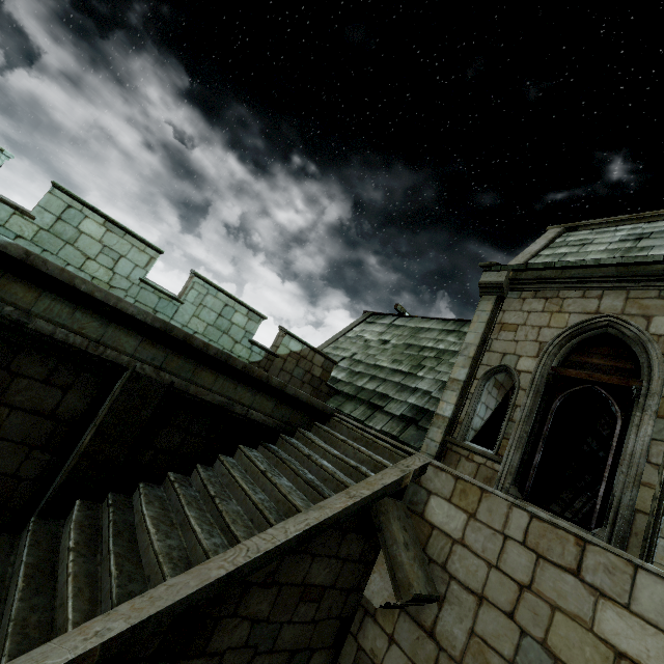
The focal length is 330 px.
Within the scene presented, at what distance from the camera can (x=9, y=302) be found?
3.93m

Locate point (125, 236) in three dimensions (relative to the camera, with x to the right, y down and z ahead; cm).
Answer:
(-479, -222, 768)

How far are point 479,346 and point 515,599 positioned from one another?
5.15 meters

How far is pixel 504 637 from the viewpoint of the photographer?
341cm

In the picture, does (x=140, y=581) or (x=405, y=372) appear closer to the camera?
(x=140, y=581)

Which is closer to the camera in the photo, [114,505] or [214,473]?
[114,505]

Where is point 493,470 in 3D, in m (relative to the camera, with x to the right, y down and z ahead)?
(3.08, 2.64, 6.33)

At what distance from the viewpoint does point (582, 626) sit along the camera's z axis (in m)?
3.08

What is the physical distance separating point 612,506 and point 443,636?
3286 mm

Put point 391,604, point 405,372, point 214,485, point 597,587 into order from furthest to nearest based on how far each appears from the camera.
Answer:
point 405,372
point 214,485
point 391,604
point 597,587

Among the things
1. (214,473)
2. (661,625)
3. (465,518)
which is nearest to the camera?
(661,625)

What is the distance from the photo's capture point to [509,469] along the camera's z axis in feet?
20.2

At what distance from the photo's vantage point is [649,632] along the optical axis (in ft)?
9.21

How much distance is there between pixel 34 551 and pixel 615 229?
13.3 m

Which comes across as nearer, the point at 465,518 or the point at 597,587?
the point at 597,587

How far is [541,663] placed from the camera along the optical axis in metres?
3.15

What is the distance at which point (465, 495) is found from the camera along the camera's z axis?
14.2ft

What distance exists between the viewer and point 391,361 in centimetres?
1239

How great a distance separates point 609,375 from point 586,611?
421 cm

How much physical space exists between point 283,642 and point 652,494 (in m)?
5.39

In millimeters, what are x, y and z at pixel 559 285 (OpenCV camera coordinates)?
(4903, -994, 7148)

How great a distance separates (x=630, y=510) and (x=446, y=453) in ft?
9.75

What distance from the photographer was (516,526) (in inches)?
149
